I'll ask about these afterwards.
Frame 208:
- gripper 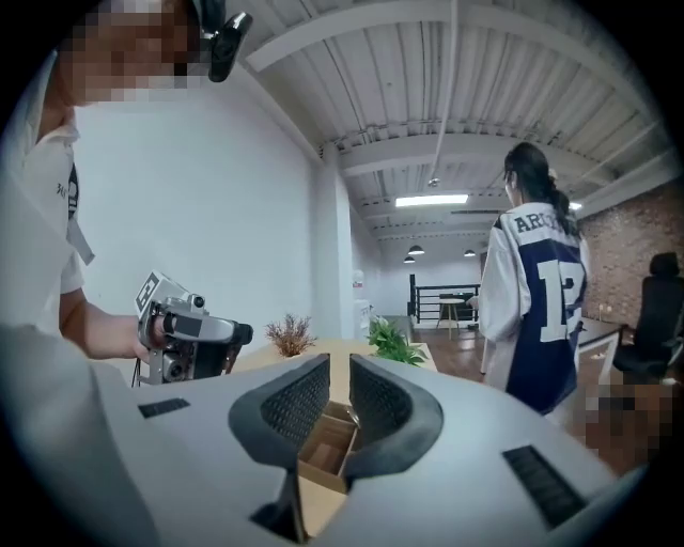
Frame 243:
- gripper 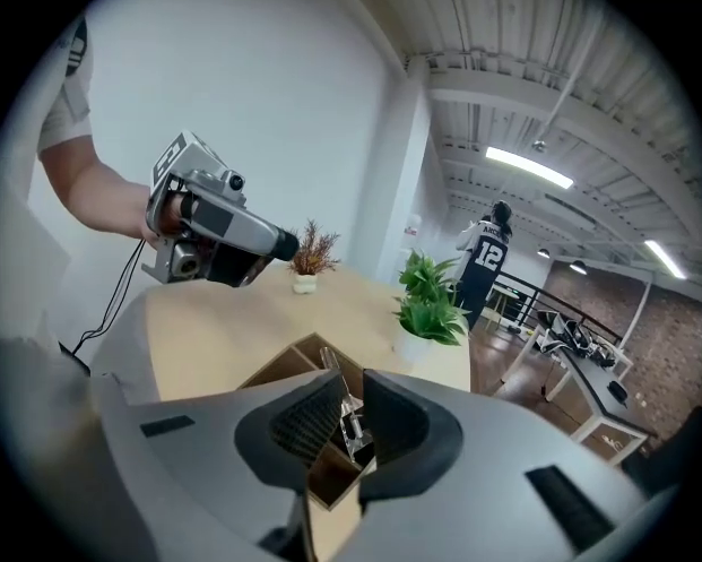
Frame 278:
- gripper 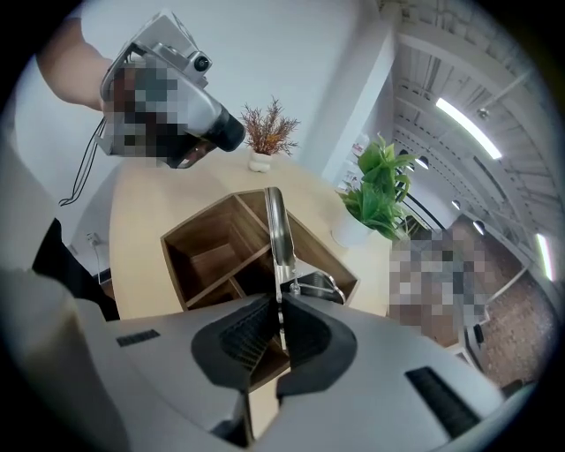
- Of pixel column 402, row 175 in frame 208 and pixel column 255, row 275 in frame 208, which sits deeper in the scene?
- I think pixel column 402, row 175 in frame 208.
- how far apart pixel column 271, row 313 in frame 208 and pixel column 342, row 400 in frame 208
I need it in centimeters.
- Looks like 80.0 centimeters.
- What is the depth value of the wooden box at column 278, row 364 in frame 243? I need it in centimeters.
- Close to 24.1 centimeters.
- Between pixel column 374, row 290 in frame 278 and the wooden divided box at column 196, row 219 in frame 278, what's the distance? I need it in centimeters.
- That's roughly 41.1 centimeters.
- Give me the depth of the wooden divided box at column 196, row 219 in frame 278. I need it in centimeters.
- I'd estimate 16.1 centimeters.
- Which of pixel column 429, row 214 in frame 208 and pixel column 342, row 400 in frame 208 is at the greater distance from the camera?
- Looks like pixel column 429, row 214 in frame 208.
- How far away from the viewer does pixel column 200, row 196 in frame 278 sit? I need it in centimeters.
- Roughly 32.3 centimeters.
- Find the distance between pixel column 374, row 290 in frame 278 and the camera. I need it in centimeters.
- It's about 28.1 centimeters away.
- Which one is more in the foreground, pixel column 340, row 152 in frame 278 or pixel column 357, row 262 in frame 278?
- Closer: pixel column 357, row 262 in frame 278
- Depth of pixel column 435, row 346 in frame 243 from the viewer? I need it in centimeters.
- Roughly 51.6 centimeters.
